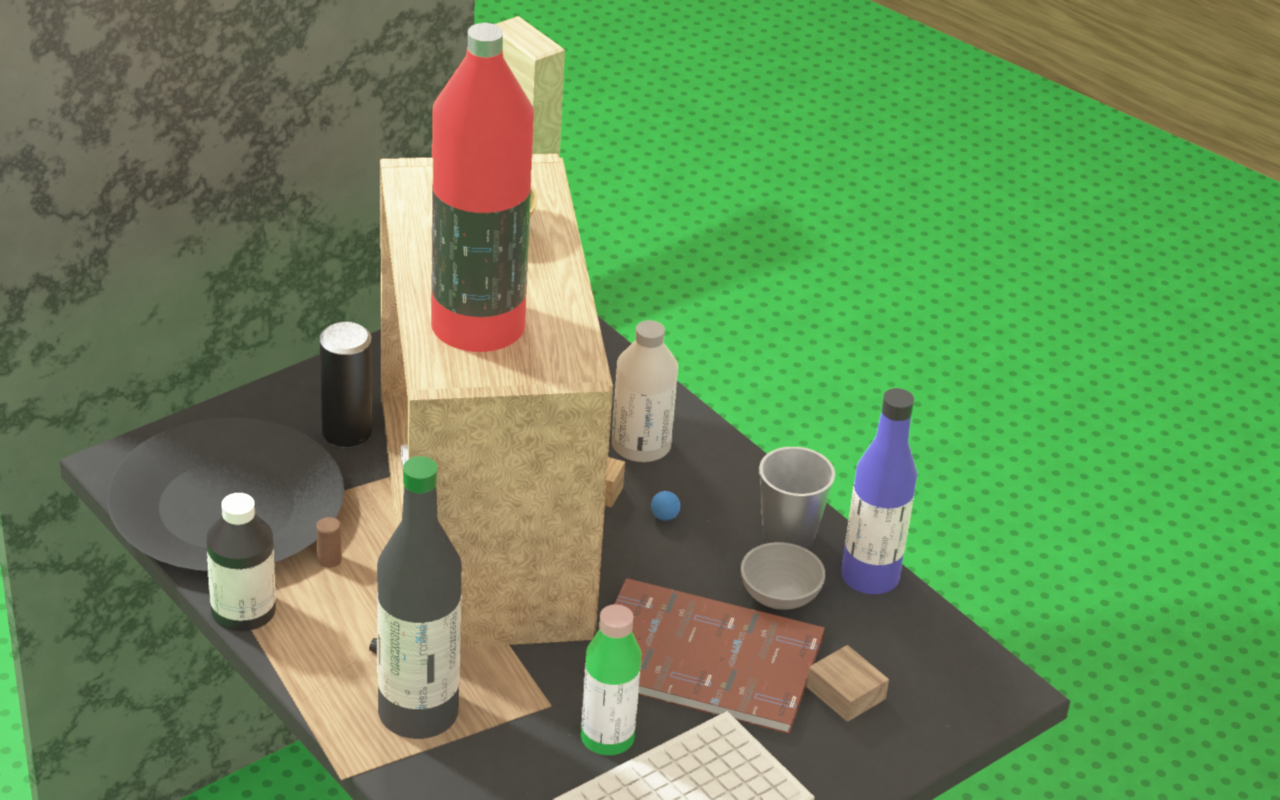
Estimate, in the real 3D scene, the distance from the can at (346, 384) to the ball at (665, 505). Use m. No need to be exact.
~0.4 metres.

Let me know whether the can at (346, 384) exceeds 0.09 metres in width. (Y/N)
N.

